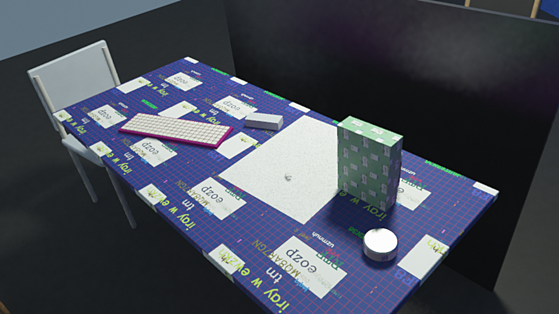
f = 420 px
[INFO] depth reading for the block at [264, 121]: 1535 millimeters
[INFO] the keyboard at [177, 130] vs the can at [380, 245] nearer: the can
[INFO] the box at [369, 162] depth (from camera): 1108 millimeters
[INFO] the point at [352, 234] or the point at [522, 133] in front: the point at [352, 234]
